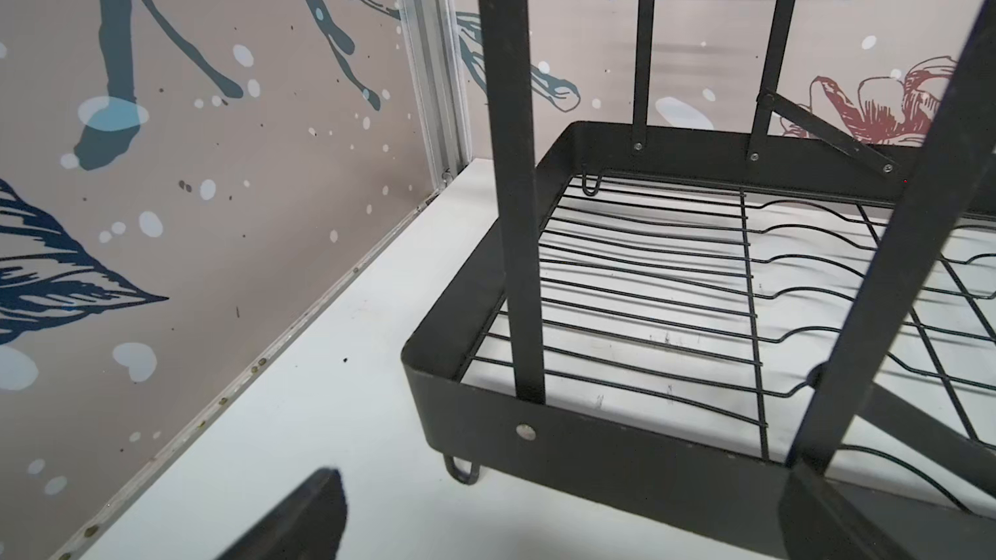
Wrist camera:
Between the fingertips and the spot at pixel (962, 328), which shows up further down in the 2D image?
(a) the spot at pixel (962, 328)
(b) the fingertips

b

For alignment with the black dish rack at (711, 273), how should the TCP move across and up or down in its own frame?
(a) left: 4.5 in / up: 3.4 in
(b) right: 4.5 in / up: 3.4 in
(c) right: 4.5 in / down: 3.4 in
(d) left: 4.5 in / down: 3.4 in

c

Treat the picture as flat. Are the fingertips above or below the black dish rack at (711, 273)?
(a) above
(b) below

b

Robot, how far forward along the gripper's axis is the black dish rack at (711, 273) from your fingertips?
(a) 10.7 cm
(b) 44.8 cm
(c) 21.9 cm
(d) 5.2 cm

c

